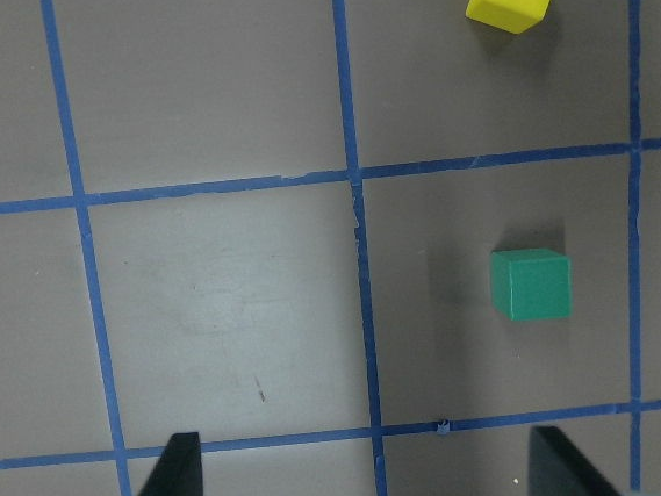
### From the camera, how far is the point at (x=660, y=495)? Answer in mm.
About 520 mm.

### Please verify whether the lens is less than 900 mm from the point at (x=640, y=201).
Yes.

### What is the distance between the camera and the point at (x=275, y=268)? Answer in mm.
About 478 mm.

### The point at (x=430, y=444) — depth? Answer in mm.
About 507 mm.

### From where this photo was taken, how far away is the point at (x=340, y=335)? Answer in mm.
About 489 mm.

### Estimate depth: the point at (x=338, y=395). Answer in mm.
About 498 mm.

